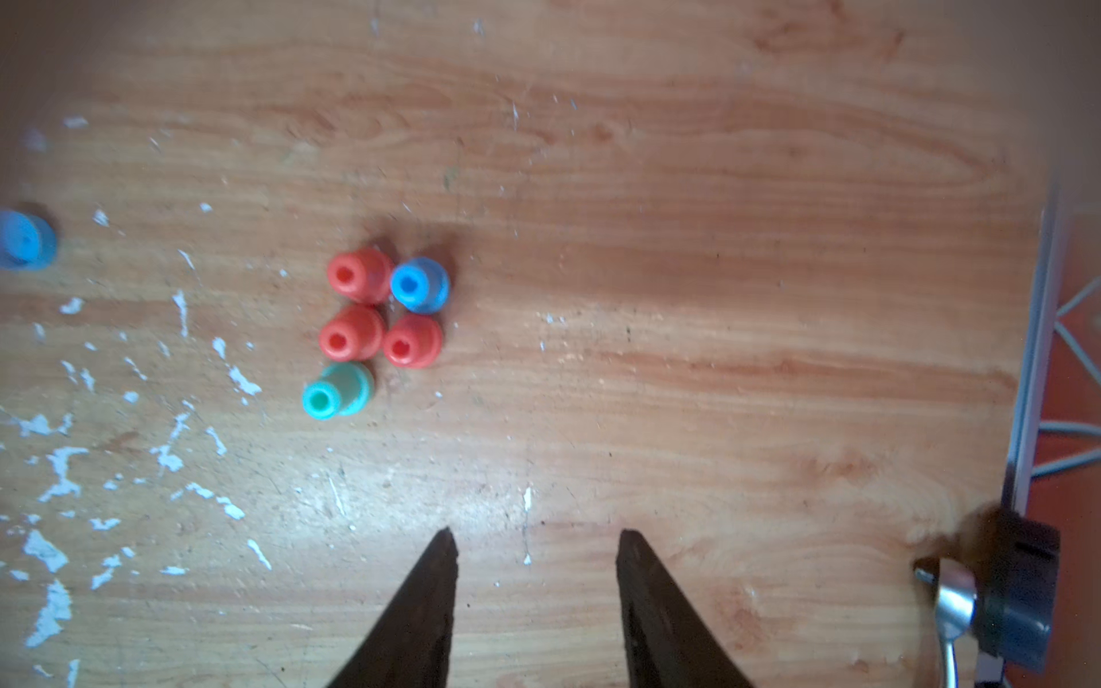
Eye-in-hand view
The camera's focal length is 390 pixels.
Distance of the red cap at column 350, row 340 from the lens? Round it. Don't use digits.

Seventeen centimetres

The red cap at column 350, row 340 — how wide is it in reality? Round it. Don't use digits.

Three centimetres

